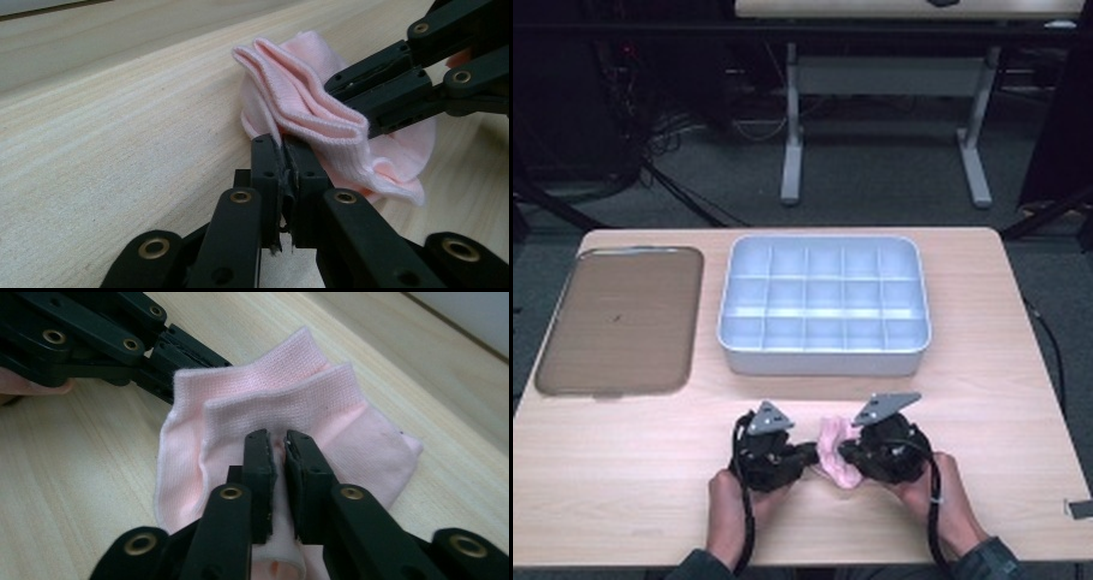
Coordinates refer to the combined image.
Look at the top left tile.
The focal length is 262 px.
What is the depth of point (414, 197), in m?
0.10
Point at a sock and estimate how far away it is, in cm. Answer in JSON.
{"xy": [313, 108], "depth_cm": 9.6}
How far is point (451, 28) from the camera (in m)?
0.11
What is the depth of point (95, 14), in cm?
13.2
